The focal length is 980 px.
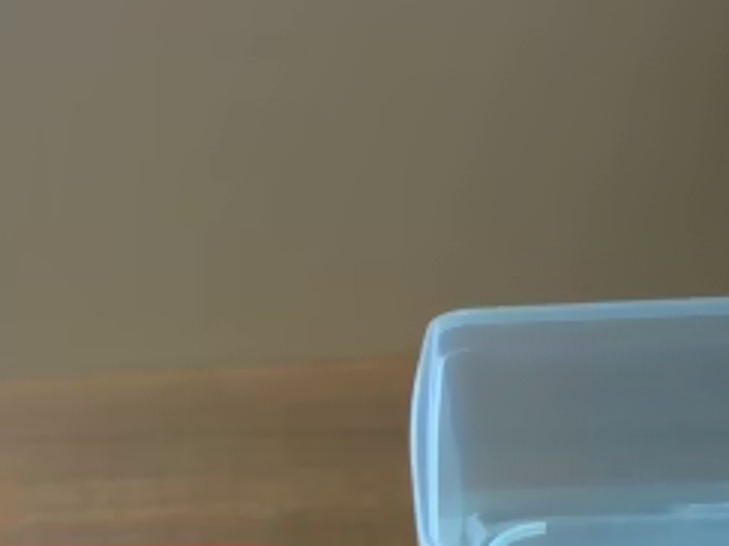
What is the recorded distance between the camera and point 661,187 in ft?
1.917

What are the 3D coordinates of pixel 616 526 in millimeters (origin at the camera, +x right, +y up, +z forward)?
(115, -115, 429)

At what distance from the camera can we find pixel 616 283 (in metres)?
0.610

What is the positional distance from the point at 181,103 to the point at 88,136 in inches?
2.35

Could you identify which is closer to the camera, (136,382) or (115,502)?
(115,502)

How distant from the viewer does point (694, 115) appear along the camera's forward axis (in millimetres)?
567

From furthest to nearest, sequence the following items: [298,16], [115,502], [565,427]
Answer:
[298,16] > [115,502] > [565,427]

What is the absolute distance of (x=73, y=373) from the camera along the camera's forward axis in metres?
0.643

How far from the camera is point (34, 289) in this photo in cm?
62.4

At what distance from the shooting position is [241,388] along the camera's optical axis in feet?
1.960

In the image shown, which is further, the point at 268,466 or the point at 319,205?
the point at 319,205

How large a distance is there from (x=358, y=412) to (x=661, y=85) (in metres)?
0.254

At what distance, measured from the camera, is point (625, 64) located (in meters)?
0.558

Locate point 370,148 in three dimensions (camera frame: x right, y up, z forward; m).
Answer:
(0.004, 0.072, 0.582)

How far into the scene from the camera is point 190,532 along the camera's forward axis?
454mm

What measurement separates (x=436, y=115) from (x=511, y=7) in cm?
7.1

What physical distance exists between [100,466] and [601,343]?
279 millimetres

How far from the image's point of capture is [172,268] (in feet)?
2.020

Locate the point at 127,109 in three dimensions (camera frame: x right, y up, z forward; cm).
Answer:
(-13.6, 9.3, 57.9)

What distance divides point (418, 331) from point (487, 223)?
0.084 meters

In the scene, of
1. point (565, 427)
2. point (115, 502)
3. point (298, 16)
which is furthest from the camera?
point (298, 16)

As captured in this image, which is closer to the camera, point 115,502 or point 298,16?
point 115,502

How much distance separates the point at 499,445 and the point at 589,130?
22.8 centimetres
